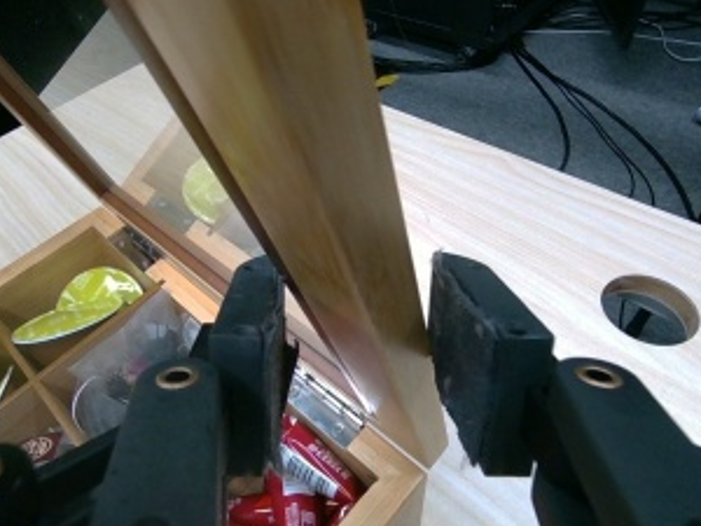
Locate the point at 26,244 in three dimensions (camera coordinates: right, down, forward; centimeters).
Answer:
(-25.2, -1.5, 37.6)

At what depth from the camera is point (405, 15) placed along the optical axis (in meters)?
1.646

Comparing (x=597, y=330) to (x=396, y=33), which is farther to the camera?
(x=396, y=33)

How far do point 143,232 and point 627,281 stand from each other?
0.287 meters

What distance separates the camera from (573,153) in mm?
1374

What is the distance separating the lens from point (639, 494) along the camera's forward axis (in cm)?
5.2

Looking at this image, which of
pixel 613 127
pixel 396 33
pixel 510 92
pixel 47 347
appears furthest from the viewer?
pixel 396 33

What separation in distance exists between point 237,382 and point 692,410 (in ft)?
0.899

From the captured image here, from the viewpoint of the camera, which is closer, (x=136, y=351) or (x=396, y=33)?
(x=136, y=351)

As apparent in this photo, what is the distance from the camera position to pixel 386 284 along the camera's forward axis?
0.085 m

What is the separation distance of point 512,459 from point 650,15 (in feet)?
7.121

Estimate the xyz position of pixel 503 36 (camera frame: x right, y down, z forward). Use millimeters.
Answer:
(474, -708, 1609)

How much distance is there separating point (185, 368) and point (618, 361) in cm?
27.6

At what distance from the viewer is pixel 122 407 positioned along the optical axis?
0.688 ft

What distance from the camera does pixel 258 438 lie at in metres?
0.074

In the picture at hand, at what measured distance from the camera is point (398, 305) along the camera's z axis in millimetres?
91

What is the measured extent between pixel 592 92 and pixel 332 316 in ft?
5.581

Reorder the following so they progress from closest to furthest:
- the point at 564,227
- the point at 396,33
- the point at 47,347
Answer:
the point at 47,347 → the point at 564,227 → the point at 396,33

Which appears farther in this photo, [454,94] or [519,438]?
[454,94]

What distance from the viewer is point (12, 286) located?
0.831 ft

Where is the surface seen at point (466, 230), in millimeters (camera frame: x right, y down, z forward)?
(79, -23, 356)

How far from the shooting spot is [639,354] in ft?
0.941

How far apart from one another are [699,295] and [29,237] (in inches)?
18.26
